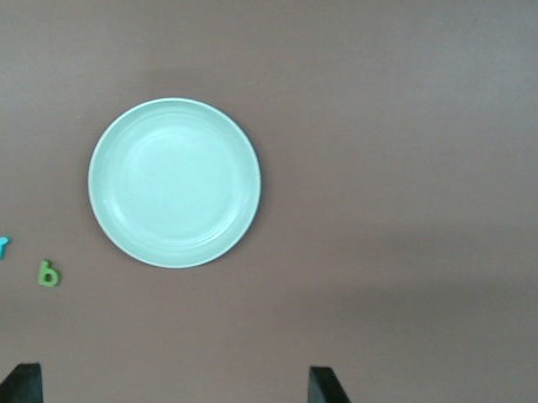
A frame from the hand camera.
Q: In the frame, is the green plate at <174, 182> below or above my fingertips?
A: Above
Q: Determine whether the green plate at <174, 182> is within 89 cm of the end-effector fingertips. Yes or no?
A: Yes
